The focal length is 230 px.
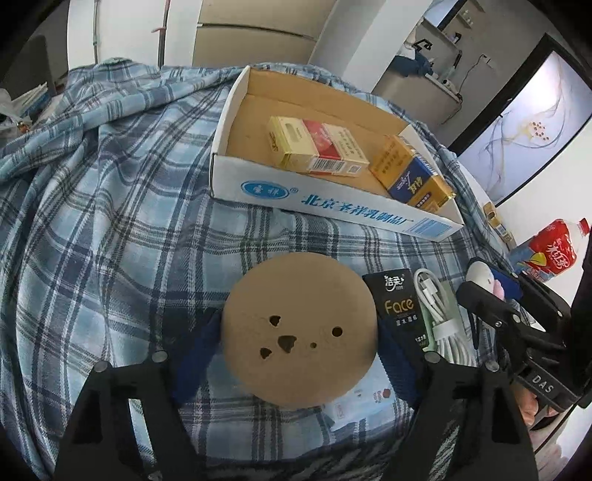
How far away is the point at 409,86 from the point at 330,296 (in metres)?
1.545

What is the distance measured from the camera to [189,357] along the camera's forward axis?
0.073 metres

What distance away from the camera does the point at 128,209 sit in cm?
12.4

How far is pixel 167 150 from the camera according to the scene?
156 millimetres

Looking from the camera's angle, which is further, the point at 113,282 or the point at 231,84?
the point at 231,84

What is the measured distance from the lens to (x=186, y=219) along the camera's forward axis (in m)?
0.138

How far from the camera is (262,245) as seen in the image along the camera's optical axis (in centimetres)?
14.5

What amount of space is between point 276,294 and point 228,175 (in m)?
0.077

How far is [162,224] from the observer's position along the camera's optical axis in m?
0.132

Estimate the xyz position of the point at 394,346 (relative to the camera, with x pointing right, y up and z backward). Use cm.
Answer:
(4.1, -4.1, -8.3)

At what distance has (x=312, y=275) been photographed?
11.2 centimetres

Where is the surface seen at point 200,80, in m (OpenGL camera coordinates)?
(-0.116, 0.206, -0.201)

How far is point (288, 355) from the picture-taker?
96mm

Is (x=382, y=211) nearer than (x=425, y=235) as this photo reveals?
Yes

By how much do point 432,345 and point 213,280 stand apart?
173 millimetres

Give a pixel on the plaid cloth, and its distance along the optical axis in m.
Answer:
[111,222], 0.108 m

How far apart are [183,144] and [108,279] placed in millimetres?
133

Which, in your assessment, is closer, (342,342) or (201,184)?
(342,342)
